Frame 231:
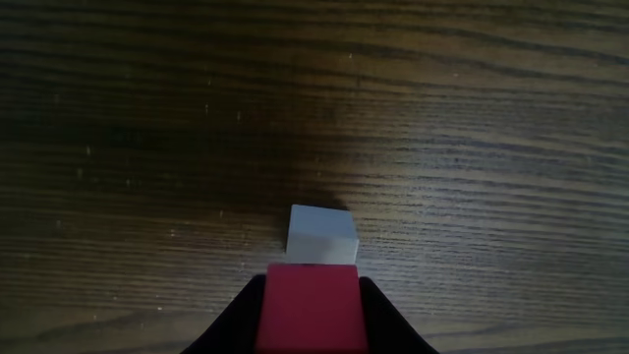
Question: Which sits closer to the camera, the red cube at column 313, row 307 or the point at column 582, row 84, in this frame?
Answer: the red cube at column 313, row 307

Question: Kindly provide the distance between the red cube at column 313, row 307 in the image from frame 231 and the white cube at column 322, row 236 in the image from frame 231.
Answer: 3.7 cm

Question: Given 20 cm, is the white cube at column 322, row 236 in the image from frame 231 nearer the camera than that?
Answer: yep

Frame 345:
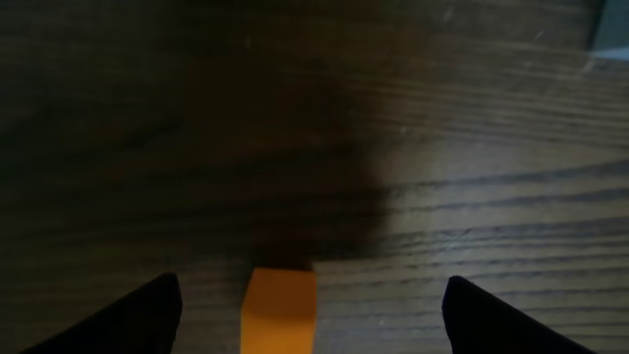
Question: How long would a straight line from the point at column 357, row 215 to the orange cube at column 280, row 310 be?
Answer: 4.7 cm

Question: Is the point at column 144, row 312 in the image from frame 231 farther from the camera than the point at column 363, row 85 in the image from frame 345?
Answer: yep

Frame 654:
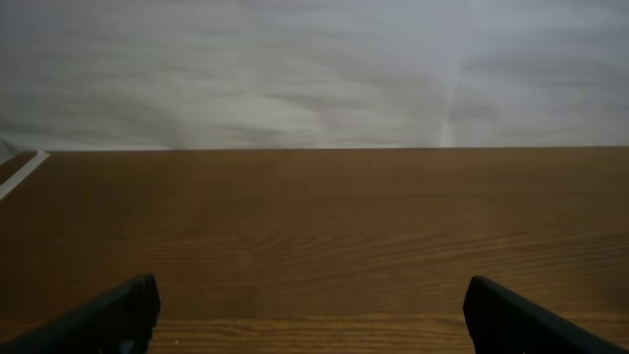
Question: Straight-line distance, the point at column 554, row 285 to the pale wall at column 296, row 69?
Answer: 49.0 cm

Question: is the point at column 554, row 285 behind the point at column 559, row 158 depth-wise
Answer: nope

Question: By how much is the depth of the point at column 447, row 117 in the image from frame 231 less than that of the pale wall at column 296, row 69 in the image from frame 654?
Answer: 45.2 cm

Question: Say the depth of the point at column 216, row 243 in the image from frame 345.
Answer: 13.1 cm

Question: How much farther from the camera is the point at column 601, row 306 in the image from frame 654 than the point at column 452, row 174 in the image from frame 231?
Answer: 19.1 cm

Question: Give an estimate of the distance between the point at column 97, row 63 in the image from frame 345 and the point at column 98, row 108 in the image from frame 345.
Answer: 1.6 cm

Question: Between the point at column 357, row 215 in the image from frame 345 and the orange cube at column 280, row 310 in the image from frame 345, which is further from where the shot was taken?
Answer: the point at column 357, row 215 in the image from frame 345

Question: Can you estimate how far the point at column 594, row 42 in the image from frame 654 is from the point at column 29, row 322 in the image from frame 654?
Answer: 90.0 cm

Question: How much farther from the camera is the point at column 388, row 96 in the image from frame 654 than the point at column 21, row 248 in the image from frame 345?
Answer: 47.4 cm

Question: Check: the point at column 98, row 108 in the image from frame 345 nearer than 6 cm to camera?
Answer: nope

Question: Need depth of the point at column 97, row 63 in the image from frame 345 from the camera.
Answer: 11.5 cm

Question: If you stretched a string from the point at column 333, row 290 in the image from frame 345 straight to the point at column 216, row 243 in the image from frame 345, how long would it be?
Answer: 5.3 cm

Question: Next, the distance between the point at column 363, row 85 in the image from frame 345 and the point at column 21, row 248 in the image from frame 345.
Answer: 15.4 cm

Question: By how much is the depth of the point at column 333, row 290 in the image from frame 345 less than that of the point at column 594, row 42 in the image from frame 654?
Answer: 41.6 cm

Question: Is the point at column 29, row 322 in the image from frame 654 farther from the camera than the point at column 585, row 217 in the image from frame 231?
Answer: yep

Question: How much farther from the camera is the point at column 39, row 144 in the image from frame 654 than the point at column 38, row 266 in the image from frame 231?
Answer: 51.3 cm

